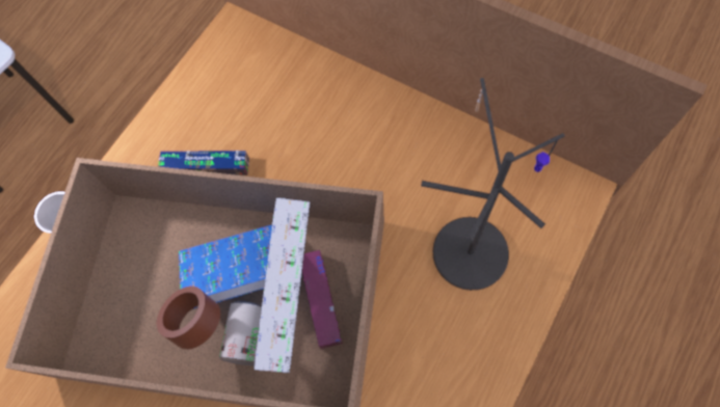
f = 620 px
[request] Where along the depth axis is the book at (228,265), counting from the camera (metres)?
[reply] approx. 1.21 m
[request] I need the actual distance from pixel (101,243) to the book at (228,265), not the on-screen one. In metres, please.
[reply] approx. 0.31 m
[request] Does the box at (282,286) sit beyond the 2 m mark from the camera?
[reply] no
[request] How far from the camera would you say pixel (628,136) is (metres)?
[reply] approx. 1.15 m
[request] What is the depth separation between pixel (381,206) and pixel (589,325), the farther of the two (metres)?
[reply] approx. 0.97 m
